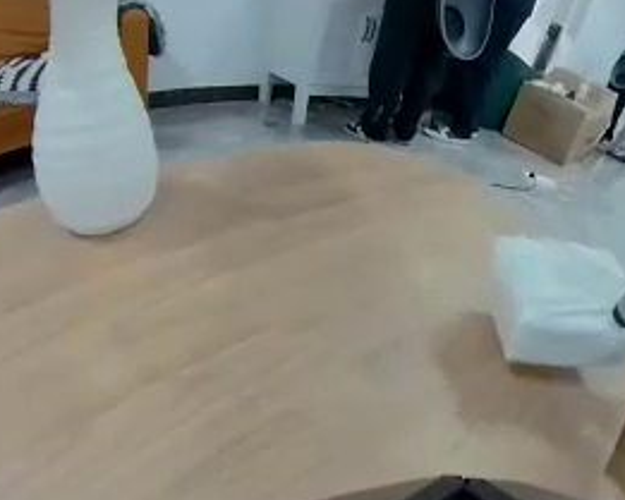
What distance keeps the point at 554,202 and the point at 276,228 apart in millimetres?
1869

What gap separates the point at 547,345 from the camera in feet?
0.64

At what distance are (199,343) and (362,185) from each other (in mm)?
270

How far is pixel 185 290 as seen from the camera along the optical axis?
27.3 cm

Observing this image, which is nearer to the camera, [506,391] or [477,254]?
[506,391]

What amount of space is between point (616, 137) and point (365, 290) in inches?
180.32

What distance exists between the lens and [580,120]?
6.672 feet

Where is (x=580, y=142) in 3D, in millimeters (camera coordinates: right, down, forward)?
(1933, -920, 2216)

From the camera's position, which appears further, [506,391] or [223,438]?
[506,391]

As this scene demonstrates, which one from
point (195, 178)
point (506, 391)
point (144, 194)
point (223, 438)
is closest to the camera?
point (223, 438)

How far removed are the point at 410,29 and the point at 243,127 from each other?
2.963 ft

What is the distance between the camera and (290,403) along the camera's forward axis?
203mm

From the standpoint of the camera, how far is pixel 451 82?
2137 millimetres

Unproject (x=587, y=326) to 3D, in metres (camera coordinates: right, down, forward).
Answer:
(0.172, 0.046, 0.181)

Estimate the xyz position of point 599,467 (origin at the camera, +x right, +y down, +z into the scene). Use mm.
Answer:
(171, 139, 151)

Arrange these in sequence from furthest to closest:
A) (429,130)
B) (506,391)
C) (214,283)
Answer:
(429,130) → (214,283) → (506,391)

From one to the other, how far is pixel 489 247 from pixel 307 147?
0.28 metres

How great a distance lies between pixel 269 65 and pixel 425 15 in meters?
0.97

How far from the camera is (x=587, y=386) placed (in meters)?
0.20

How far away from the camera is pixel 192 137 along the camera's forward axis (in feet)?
5.66

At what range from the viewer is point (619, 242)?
1.39 meters

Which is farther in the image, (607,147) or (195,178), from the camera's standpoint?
(607,147)

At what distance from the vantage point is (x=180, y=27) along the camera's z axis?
5.994 feet
